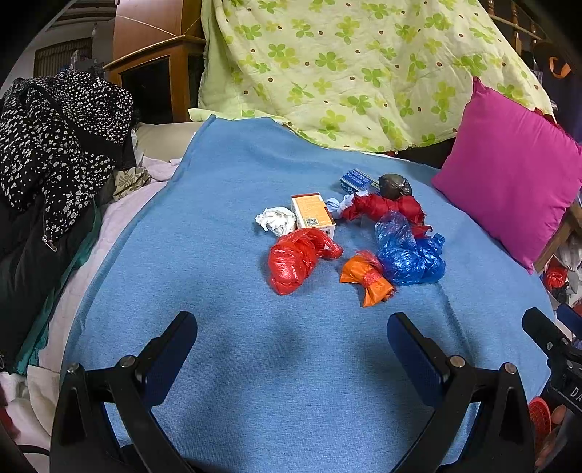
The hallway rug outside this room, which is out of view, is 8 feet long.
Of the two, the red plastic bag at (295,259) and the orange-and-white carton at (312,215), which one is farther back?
The orange-and-white carton is farther.

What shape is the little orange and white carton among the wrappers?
It is a rectangular box.

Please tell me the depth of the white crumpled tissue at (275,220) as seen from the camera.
Around 31.8 cm.

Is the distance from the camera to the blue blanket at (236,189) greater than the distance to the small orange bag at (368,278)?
yes

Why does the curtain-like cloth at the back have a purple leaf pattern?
The leaf pattern on that cloth is actually green, on a pale yellow background.

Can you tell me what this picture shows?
Black gripper fingers reach over a blue cloth holding a cluster of colourful crumpled wrappers, a small box and other little items, with a bright pink cushion and patterned fabrics around it.

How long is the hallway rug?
The hallway rug is 8 feet long.

